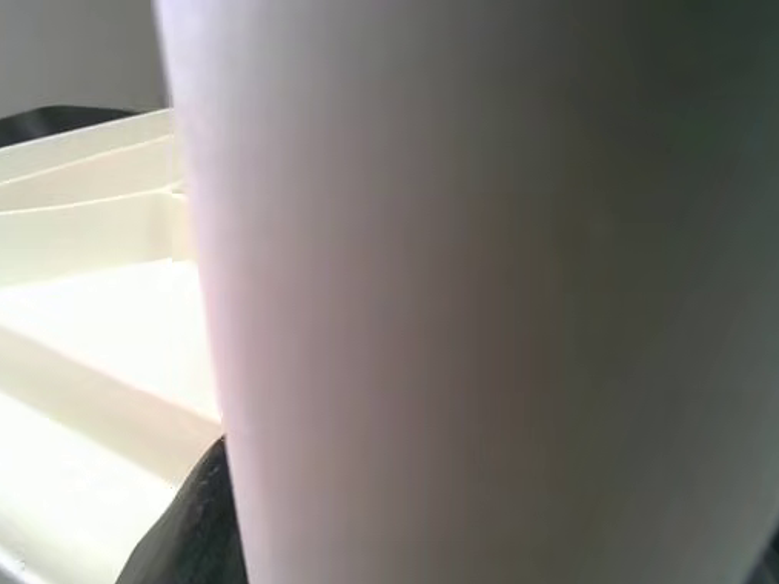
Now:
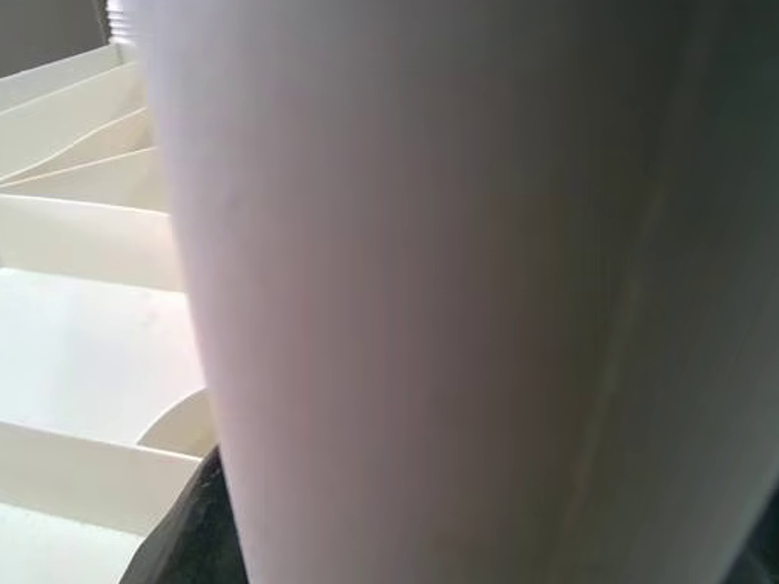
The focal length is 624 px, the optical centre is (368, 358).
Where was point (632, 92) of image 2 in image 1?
out of view
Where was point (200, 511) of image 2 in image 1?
on the gripper
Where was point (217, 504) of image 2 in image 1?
on the gripper
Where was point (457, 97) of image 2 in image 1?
out of view
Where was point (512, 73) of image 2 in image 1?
out of view
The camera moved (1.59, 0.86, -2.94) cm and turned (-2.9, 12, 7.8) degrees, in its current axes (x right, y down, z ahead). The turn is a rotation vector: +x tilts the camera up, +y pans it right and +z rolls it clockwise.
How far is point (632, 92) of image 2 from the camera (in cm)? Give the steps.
Match in image 1: out of view, so can't triangulate
Depth ≈ 3.9 cm
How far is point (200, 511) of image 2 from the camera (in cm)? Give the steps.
Match in image 1: it moves with the camera, so can't triangulate
Depth ≈ 6.5 cm
